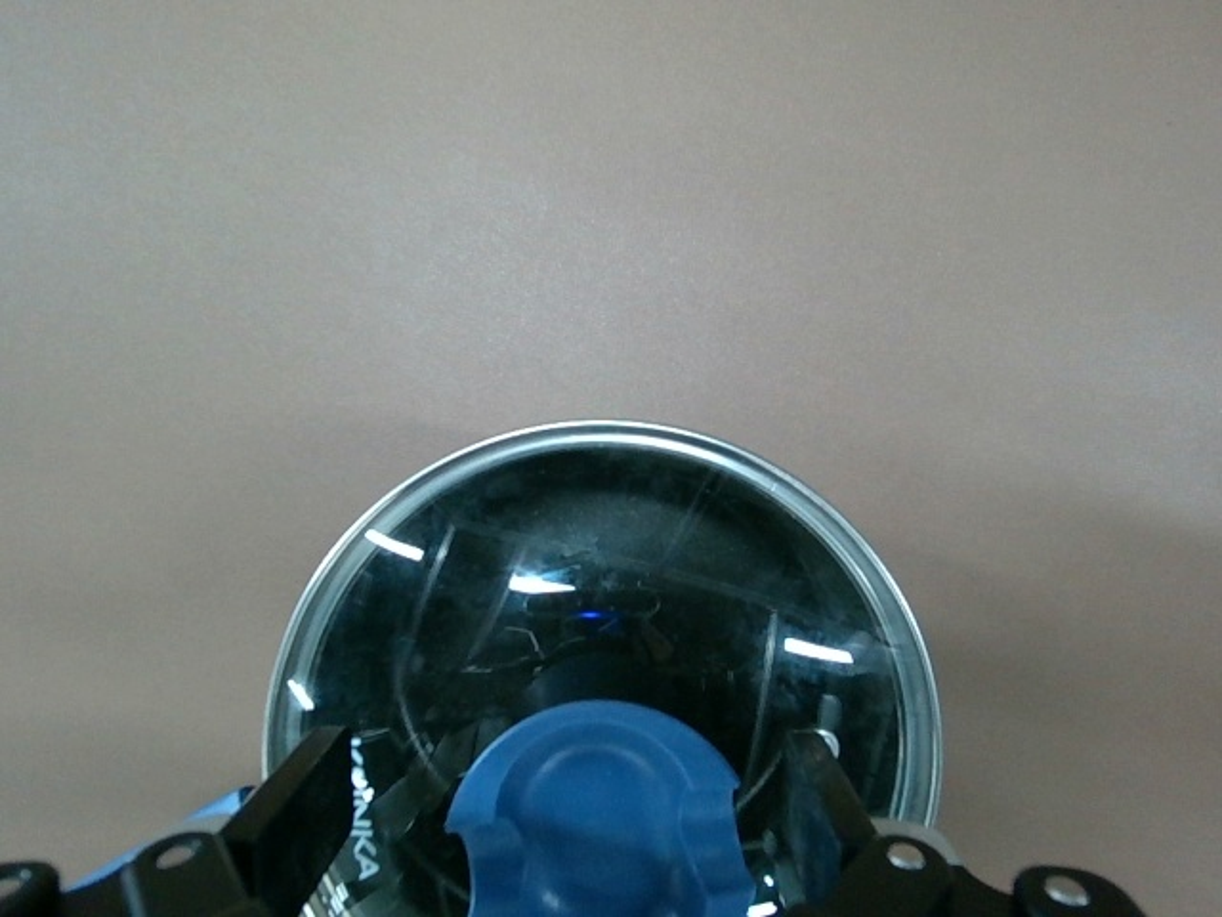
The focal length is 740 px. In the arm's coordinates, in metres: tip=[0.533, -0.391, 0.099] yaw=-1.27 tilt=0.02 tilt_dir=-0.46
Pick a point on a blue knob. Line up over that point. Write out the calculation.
Blue knob: pixel (596, 812)
Where the gripper would land: (570, 746)
Offset right in the picture ≈ 0.005 m
Offset up in the picture ≈ -0.003 m
Picture right, in the arm's axes = (cos(yaw), sin(yaw)) = (cos(-1.27), sin(-1.27)) = (0.296, -0.955)
Picture up, in the arm's axes = (-sin(yaw), cos(yaw)) = (0.955, 0.296)
Move = offset right × picture right + offset up × picture up = 0.005 × (0.296, -0.955) + (-0.003) × (0.955, 0.296) = (-0.001, -0.006) m
Goal = tip + move = (0.533, -0.391) + (-0.001, -0.006) = (0.532, -0.397) m
Length of the move = √((-0.001)² + (-0.006)²) = 0.006 m
Lined up to begin with (within 0.02 m)? 0.006 < 0.02, so yes
